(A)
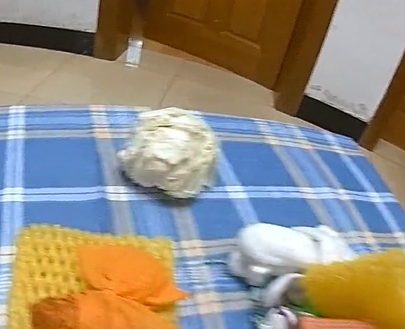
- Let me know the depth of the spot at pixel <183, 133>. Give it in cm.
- 22.9 cm
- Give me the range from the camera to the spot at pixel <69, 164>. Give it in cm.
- 24.5 cm
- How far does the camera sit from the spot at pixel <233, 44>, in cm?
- 185.9 cm
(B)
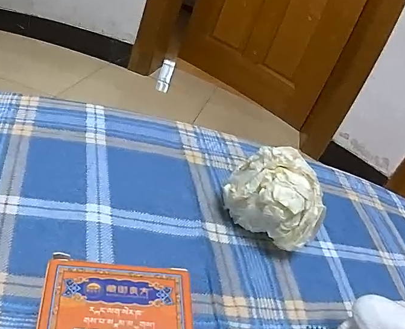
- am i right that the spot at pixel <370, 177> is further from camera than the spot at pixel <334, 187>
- yep
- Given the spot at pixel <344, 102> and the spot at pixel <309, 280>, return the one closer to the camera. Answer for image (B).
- the spot at pixel <309, 280>
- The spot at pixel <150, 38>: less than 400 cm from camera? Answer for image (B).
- yep
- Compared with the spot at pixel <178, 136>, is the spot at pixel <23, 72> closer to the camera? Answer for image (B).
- nope
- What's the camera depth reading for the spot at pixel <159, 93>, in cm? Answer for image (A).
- 156.2 cm
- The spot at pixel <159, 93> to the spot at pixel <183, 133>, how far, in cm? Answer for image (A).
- 137.2 cm
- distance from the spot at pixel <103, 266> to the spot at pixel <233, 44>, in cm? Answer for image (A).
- 184.2 cm
